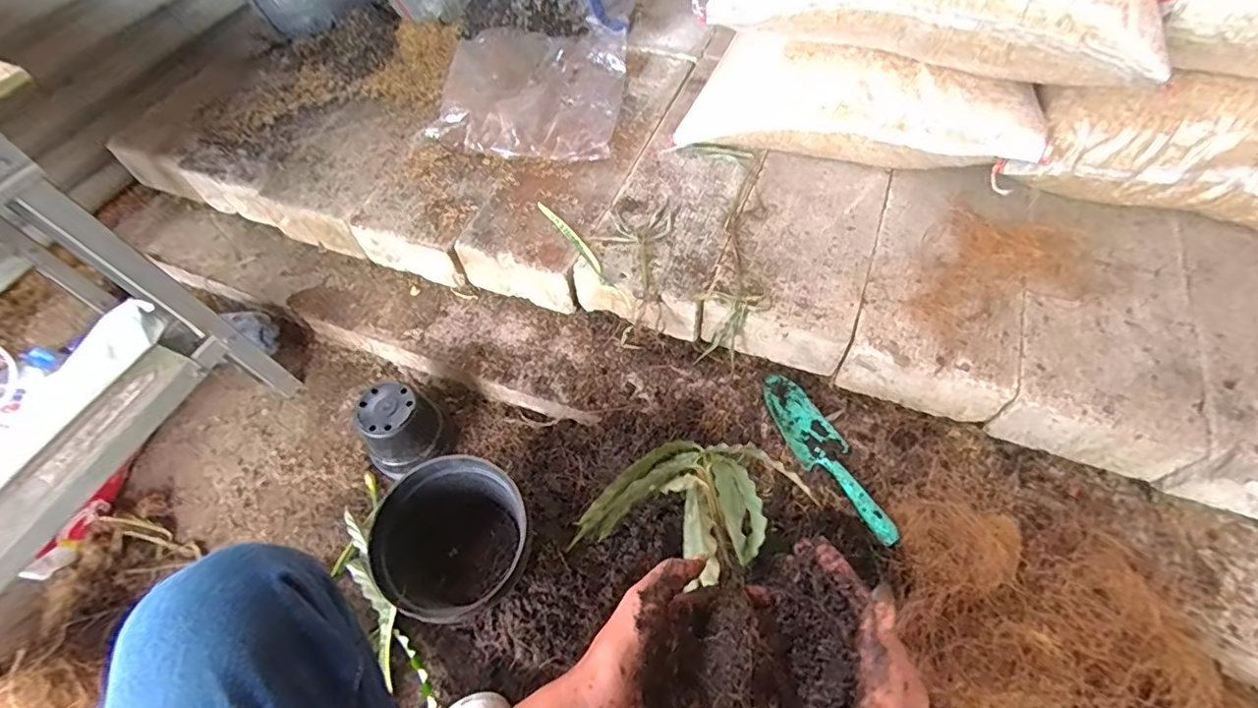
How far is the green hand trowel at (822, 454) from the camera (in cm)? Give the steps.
Opposite edges: (763, 380), (898, 542)
Real size ≈ 28.2 cm
Size in pixels = √((898 - 763)² + (542 - 380)²) = 211 px
Focal length ≈ 560 px
Distance from the camera = focal length × real size / size in pixels = 560 × 28.2 / 211 = 74.8 cm
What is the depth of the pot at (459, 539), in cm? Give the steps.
Opposite edges: (449, 454), (449, 624)
Real size ≈ 20.6 cm
Size in pixels = 624 - 454 = 170 px
Distance from the camera = focal length × real size / size in pixels = 560 × 20.6 / 170 = 67.9 cm
